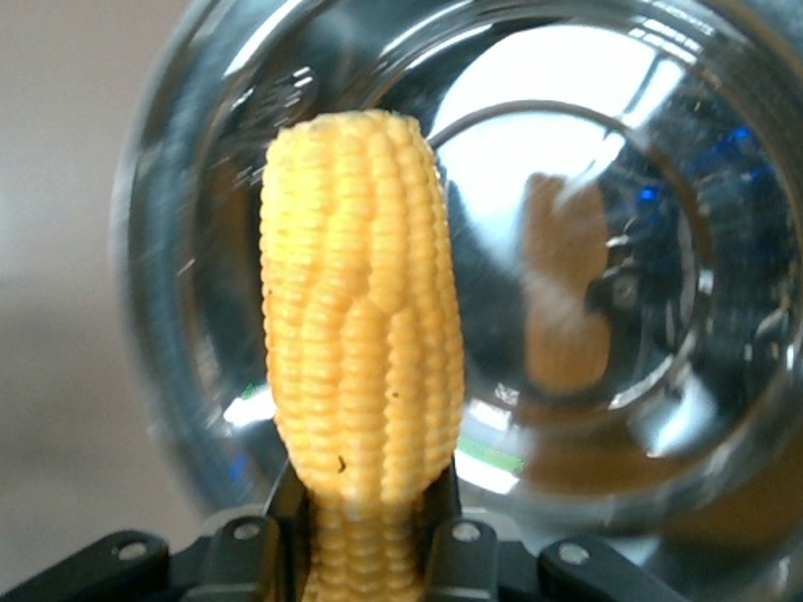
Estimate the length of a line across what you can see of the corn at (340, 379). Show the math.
Physical size ≈ 4.1 cm
Opposite edges: (270, 384), (462, 372)
Size in pixels = √((462 - 270)² + (384 - 372)²) = 192 px
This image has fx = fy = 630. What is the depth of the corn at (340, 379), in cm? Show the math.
Distance from the camera = focal length × physical size / size in pixels = 630 × 4.1 / 192 = 13.5 cm
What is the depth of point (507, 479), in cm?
25.5
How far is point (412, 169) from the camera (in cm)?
13.1
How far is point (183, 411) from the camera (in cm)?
22.8
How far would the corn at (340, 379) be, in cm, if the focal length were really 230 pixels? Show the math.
Distance from the camera = focal length × physical size / size in pixels = 230 × 4.1 / 192 = 4.9 cm
